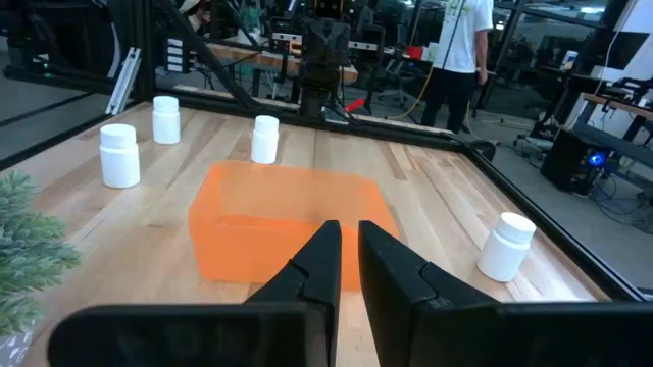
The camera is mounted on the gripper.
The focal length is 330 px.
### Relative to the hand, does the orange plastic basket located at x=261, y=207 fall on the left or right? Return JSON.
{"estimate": "left"}

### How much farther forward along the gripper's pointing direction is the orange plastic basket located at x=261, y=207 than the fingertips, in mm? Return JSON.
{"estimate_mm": 266}

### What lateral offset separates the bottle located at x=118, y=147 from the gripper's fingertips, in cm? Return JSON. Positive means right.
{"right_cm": -24.8}

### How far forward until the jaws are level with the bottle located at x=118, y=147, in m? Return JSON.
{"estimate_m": 0.275}

